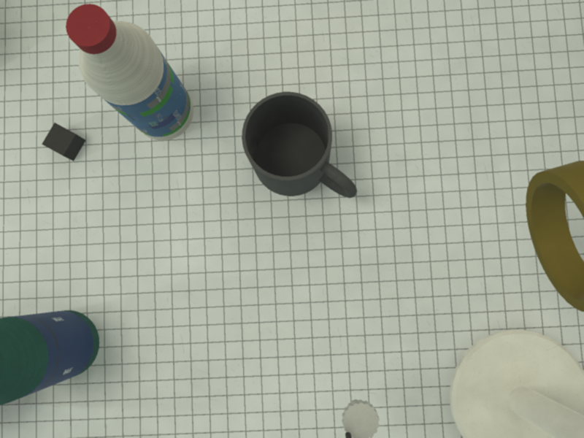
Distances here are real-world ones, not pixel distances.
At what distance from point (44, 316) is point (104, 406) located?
0.384 feet

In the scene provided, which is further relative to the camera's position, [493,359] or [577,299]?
[493,359]

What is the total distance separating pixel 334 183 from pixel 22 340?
291 mm

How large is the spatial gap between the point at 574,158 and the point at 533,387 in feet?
0.730

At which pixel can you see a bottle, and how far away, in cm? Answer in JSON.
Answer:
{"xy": [130, 73], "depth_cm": 41.9}

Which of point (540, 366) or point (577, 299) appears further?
point (540, 366)

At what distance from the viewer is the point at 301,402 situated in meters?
0.534

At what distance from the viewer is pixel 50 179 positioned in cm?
56.7

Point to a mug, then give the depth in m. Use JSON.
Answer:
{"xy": [292, 146], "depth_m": 0.557}

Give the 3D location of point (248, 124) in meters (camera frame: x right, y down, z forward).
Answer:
(-0.037, -0.080, 0.480)

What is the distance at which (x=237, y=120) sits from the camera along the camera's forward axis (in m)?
0.566

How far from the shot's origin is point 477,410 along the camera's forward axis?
1.685 ft

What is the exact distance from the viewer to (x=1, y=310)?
0.554m

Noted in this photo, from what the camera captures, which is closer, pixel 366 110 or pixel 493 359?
pixel 493 359

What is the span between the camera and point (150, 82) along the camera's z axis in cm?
43.8

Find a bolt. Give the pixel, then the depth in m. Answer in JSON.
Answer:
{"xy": [360, 419], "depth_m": 0.366}

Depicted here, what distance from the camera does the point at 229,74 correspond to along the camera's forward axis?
0.572 meters

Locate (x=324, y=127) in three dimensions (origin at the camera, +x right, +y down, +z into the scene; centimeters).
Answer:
(2.9, -8.1, 49.8)

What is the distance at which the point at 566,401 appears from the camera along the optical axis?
512mm

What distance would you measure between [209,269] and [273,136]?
14.5 cm

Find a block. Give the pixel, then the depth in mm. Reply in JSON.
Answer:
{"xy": [63, 141], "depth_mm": 545}
